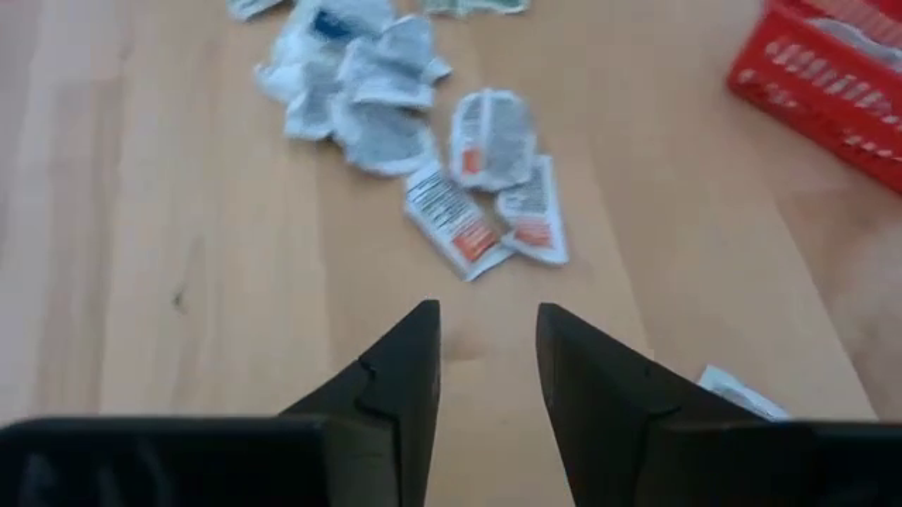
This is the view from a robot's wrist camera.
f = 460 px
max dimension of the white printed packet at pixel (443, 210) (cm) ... 5.9
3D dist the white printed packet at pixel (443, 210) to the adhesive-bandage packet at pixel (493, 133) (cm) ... 4.7
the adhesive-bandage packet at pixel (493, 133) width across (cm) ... 4.3
